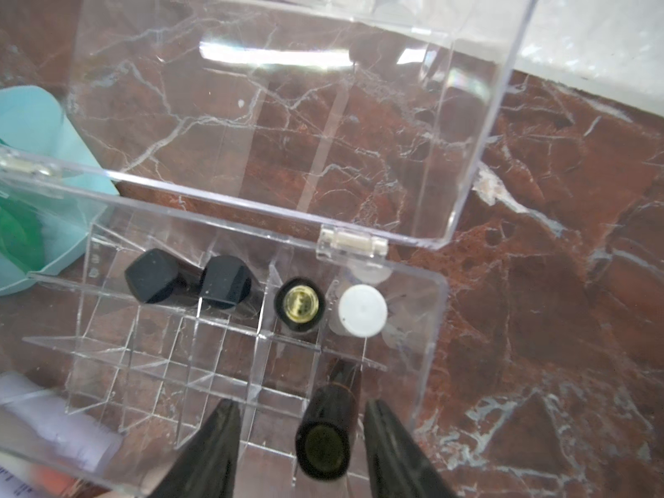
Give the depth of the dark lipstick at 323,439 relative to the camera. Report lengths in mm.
91

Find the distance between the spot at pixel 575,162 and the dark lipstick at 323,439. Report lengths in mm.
249

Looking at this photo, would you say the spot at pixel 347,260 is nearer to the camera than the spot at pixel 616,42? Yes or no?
Yes

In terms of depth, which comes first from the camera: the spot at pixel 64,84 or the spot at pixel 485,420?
spot at pixel 485,420

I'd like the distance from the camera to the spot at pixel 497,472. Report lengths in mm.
168

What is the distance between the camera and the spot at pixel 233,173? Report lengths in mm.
199

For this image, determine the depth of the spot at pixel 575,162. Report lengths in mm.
224

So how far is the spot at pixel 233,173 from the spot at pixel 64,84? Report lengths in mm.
166

